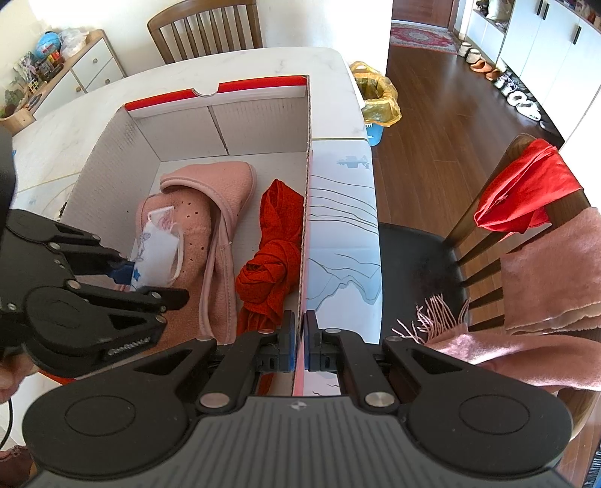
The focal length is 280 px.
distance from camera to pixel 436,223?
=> 1.096m
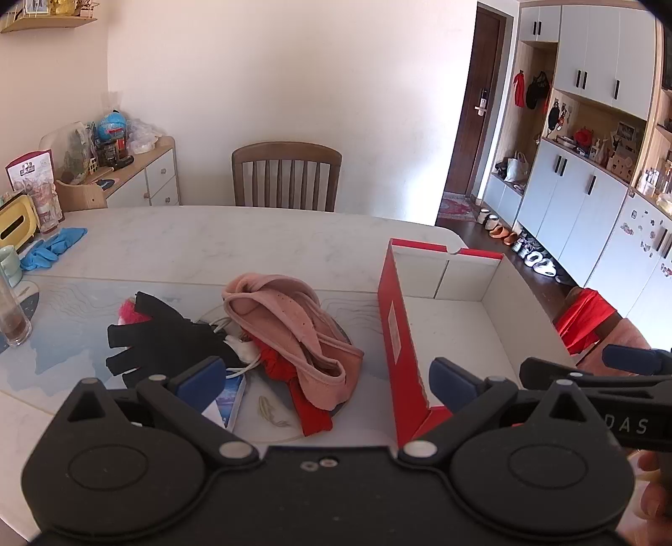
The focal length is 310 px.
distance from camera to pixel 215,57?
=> 1.004m
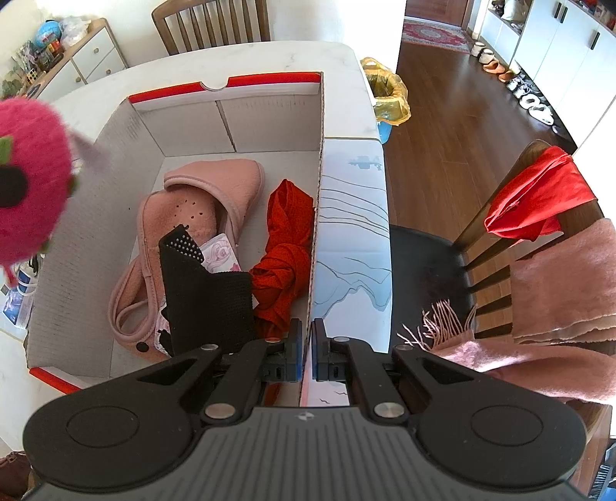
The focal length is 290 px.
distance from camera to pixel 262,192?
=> 0.292m
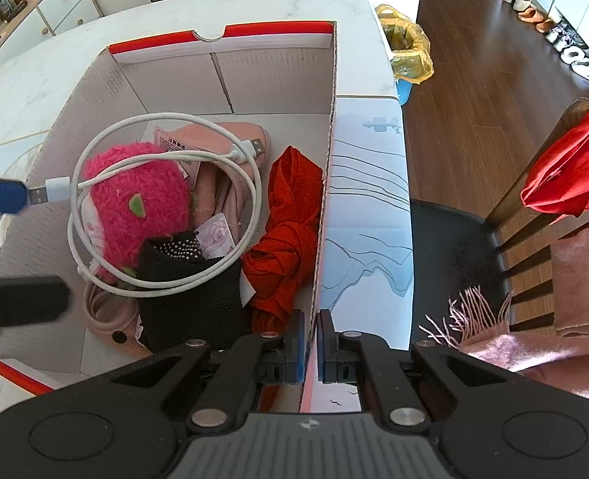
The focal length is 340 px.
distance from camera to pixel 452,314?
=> 0.526m
